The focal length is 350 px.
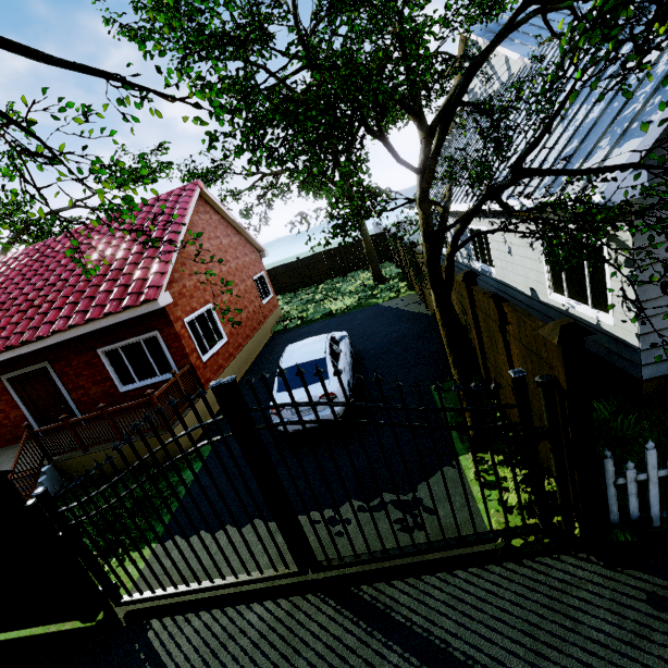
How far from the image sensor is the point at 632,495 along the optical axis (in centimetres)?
377

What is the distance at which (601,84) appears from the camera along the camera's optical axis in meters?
5.63

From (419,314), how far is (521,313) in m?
8.57

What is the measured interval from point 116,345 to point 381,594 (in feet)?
30.1

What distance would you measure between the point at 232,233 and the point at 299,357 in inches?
384

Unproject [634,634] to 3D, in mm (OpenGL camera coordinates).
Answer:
(2684, -2681, -3119)

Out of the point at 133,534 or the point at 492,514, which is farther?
the point at 133,534

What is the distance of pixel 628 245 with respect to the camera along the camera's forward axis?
4725mm

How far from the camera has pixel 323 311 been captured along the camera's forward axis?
17.1 meters

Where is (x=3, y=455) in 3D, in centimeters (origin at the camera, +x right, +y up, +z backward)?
(-1005, -369, -1055)

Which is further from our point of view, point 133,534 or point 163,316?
point 163,316

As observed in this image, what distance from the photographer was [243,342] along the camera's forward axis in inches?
532

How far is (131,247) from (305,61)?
1002 centimetres

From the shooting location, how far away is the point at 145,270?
9.56 m

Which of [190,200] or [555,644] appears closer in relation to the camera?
[555,644]

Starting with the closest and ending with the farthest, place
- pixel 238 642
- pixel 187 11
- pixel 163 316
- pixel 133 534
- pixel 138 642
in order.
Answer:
pixel 238 642 → pixel 138 642 → pixel 187 11 → pixel 133 534 → pixel 163 316

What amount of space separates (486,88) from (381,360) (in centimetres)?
1246

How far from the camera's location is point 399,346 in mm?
10511

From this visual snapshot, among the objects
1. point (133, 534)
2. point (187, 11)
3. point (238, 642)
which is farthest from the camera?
point (133, 534)

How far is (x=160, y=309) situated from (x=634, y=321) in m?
9.68

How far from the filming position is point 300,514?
18.5ft

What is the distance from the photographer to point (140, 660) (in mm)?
4296

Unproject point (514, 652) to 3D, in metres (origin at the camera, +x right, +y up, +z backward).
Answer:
(1.69, -2.98, -3.27)
